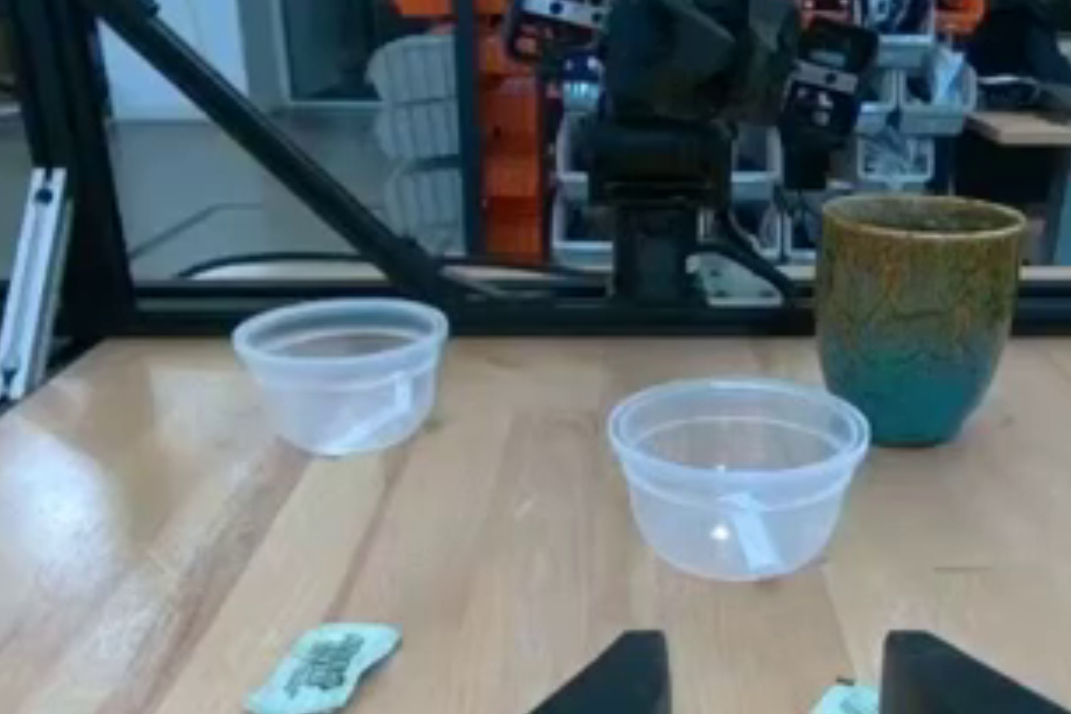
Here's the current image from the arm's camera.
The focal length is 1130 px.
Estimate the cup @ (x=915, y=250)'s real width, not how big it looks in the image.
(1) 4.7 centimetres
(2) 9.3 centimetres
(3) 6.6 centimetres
(2)
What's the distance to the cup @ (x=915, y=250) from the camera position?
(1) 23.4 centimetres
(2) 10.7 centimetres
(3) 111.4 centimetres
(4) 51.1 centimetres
(4)
